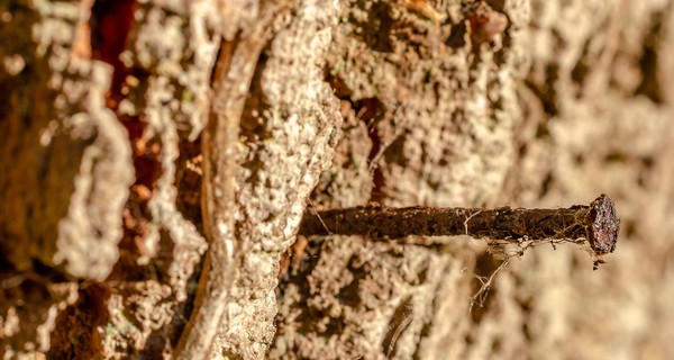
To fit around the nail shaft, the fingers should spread 0.4 centimetres.
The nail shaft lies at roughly 15.3 centimetres from the camera.
